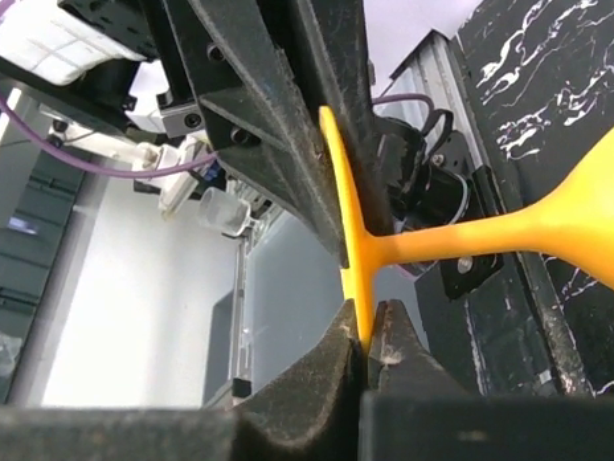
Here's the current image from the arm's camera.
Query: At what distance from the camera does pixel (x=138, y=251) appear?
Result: about 260.1 centimeters
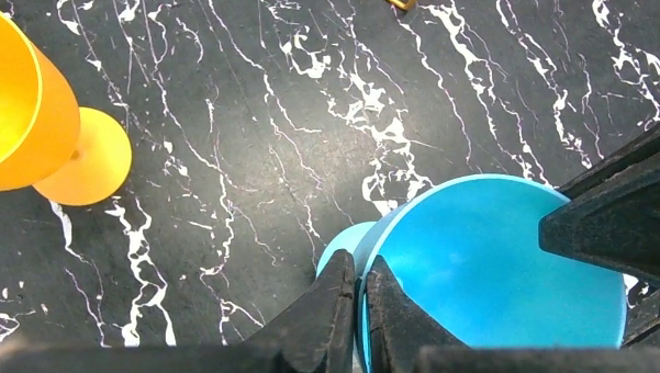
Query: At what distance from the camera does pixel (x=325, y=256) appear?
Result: about 37.9 centimeters
